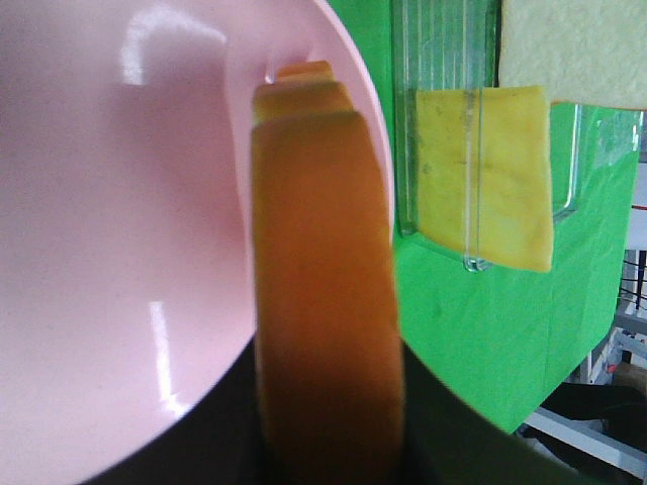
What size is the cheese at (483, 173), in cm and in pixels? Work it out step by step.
True span: about 7.2 cm
Opposite edges: (482, 102), (486, 259)
Apparent span = sqrt((486 - 482)^2 + (259 - 102)^2) = 157 px
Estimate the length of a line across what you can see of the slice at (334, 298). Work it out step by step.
True span: about 1.8 cm
Opposite edges: (257, 303), (394, 295)
Apparent span = sqrt((394 - 257)^2 + (303 - 295)^2) = 137 px
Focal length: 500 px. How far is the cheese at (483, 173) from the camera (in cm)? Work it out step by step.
Depth = focal length * true span / apparent span = 500 * 7.2 / 157 = 22.9 cm
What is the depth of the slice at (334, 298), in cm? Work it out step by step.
Depth = focal length * true span / apparent span = 500 * 1.8 / 137 = 6.6 cm
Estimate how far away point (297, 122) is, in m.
0.071
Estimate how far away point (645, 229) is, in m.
1.588
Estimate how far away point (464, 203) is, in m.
0.235
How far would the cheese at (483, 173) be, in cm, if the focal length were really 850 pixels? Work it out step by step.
Depth = focal length * true span / apparent span = 850 * 7.2 / 157 = 39.0 cm
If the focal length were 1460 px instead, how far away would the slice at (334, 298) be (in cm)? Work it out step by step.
Depth = focal length * true span / apparent span = 1460 * 1.8 / 137 = 19.2 cm
